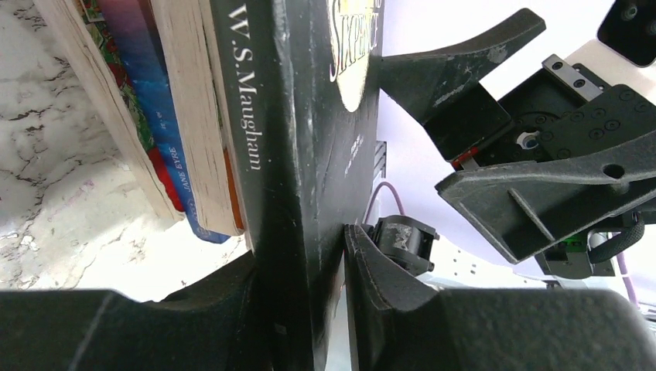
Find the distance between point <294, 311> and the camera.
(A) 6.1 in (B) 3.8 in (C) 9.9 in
(B) 3.8 in
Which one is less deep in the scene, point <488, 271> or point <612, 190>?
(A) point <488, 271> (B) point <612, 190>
(B) point <612, 190>
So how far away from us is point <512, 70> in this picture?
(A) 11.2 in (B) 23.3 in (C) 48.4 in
(B) 23.3 in
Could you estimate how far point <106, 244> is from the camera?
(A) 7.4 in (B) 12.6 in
(A) 7.4 in
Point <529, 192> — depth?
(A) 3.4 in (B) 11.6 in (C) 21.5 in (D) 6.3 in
(D) 6.3 in
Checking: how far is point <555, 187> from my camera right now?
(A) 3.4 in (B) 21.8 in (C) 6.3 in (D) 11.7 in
(C) 6.3 in
